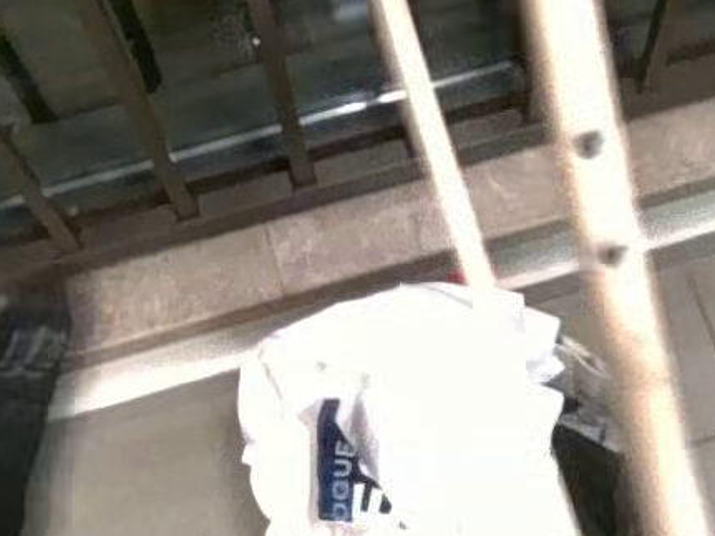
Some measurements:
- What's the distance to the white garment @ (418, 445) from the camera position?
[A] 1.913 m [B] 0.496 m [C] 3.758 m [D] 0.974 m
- [D] 0.974 m
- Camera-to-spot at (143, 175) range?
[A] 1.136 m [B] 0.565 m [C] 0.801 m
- [A] 1.136 m
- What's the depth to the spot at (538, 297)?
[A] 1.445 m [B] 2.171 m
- [A] 1.445 m
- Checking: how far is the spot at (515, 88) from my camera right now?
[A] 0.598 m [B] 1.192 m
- [B] 1.192 m
